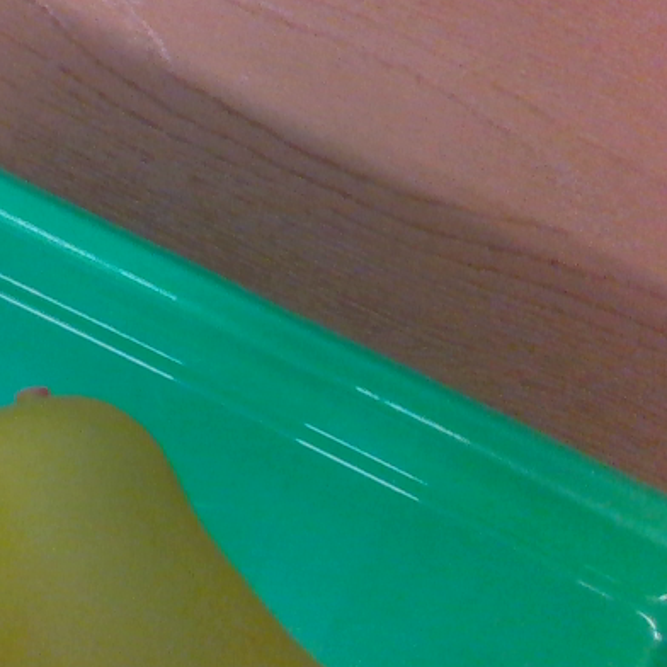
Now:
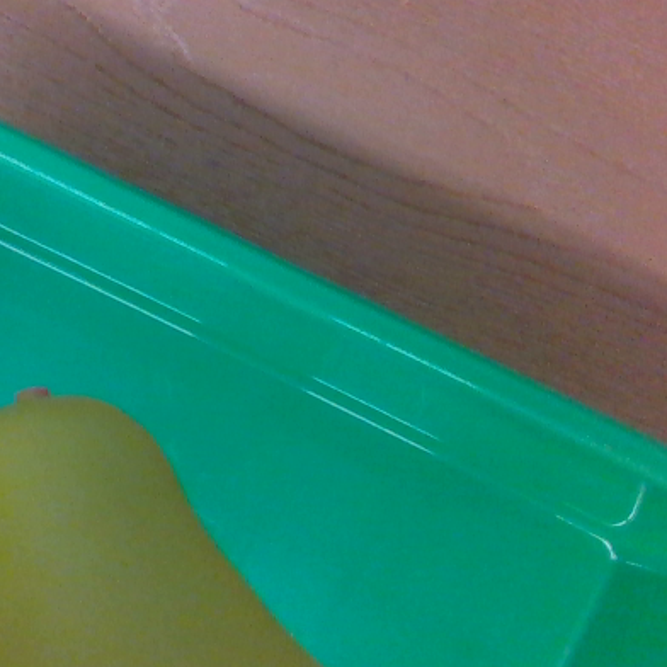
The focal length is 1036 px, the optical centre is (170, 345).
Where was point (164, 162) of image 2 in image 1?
[138, 177]
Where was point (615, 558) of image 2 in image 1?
[659, 638]
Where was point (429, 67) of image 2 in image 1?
[444, 68]
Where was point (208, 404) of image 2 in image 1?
[189, 456]
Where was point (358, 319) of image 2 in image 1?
[363, 376]
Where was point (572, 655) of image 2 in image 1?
out of view
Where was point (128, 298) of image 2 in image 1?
[97, 334]
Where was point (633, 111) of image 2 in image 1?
out of view
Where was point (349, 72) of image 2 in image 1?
[352, 74]
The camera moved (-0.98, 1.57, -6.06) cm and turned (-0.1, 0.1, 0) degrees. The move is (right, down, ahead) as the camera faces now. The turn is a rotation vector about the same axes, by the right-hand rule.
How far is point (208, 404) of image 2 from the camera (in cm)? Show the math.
Match in image 1: (189, 456)
Lens distortion: small
Without the rotation = (189, 456) rotated by (0.1, -0.1, 0) degrees = (187, 454)
Parallax in y = 454 − 404 = 50 px
Pixels from centre = 454 − 345 = 109 px
Depth = (focal length × move down − pixels from centre × move ahead) ÷ parallax = (1036 × 1.57 − 109 × (-6.06)) ÷ 50 = (1626.52 − (-660.54)) ÷ 50 = 2287.06 ÷ 50 = 45.7 cm
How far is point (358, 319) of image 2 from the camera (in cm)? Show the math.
Match in image 1: (363, 376)
Lens distortion: small
Without the rotation = (363, 376) rotated by (0.1, -0.1, 0) degrees = (361, 374)
Parallax in y = 374 − 319 = 55 px
Pixels from centre = 374 − 345 = 29 px
Depth = (focal length × move down − pixels from centre × move ahead) ÷ parallax = (1036 × 1.57 − 29 × (-6.06)) ÷ 55 = (1626.52 − (-175.74)) ÷ 55 = 1802.26 ÷ 55 = 32.8 cm
